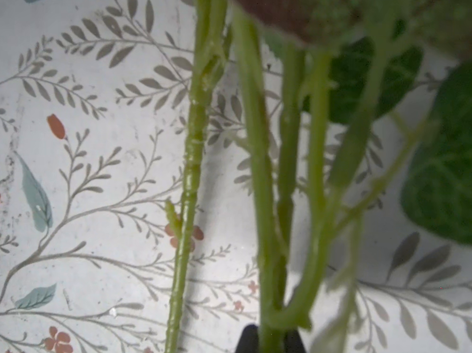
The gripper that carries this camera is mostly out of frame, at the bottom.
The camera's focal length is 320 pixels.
the thinner stem located at (189, 179) side relative to gripper (left/right): left
up-down alignment to the thinner stem located at (189, 179), tool frame: up 3cm
tool tip to the thinner stem located at (189, 179) along axis: 4cm
